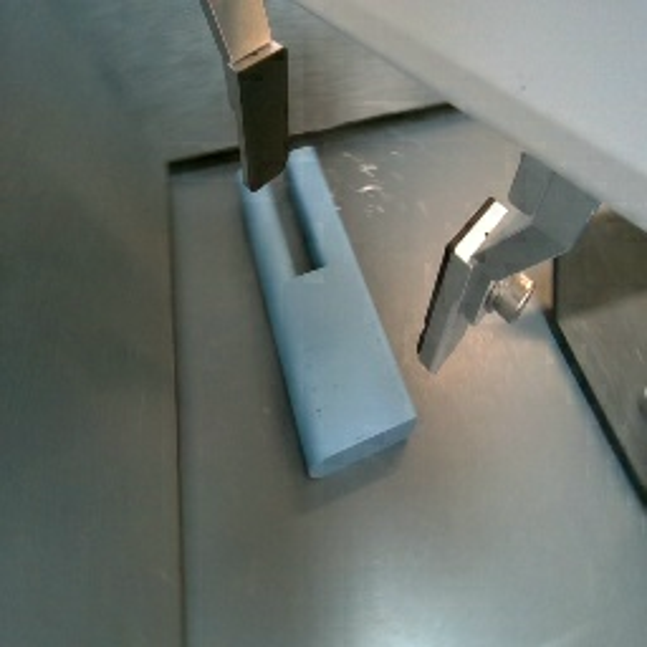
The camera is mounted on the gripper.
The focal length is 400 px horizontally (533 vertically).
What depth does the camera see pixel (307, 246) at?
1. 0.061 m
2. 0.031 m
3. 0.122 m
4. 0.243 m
4. 0.243 m
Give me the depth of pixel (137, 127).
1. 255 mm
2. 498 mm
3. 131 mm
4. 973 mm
1. 255 mm
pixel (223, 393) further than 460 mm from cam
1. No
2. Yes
1. No
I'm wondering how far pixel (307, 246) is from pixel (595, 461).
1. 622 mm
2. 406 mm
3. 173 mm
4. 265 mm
3. 173 mm
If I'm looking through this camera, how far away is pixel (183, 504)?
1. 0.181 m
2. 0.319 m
1. 0.181 m
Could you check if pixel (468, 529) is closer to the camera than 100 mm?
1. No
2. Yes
1. No
